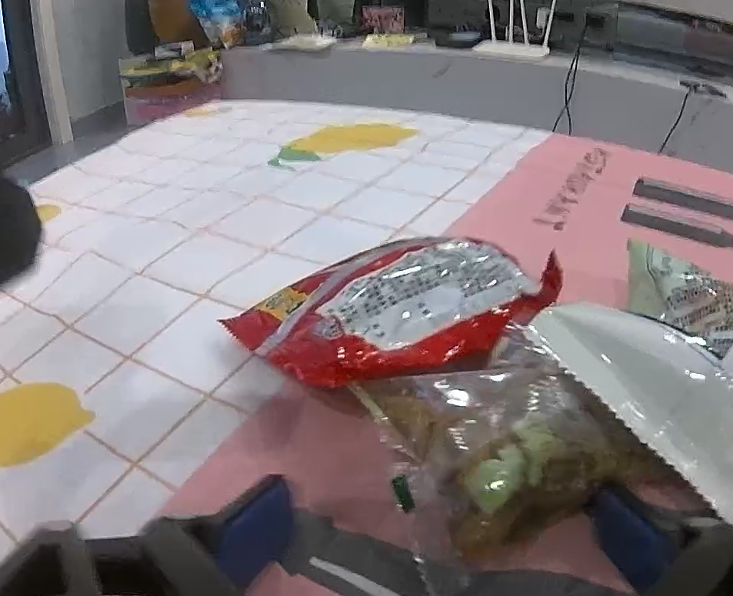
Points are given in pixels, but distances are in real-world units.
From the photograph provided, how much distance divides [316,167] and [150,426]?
0.241 m

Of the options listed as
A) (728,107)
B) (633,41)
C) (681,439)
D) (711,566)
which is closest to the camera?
(711,566)

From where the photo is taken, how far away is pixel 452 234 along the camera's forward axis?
0.950ft

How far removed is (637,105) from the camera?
47.47 inches

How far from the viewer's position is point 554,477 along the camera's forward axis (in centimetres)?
11.9

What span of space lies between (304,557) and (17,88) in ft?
8.086

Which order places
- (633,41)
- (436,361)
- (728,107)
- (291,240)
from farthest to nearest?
(633,41) > (728,107) > (291,240) > (436,361)

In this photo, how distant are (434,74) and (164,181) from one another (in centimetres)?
120.7

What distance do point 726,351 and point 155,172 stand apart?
396mm

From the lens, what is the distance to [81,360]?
0.222m

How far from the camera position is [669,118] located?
3.858 feet

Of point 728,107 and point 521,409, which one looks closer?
point 521,409

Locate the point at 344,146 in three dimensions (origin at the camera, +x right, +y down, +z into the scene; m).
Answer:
(-0.018, -0.113, 0.420)

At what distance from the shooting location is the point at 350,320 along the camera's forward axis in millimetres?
184

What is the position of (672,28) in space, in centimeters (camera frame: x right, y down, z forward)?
(79.5, -76.1, 128.3)

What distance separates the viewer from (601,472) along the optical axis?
127mm

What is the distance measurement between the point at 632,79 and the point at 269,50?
1.062m

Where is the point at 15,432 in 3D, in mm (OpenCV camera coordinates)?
(-137, 47, 188)

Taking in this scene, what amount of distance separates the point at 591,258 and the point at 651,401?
148mm

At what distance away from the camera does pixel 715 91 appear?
3.740 feet

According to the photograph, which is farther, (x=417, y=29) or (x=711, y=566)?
(x=417, y=29)

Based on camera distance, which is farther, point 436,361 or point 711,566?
point 436,361

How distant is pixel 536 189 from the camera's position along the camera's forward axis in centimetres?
33.5
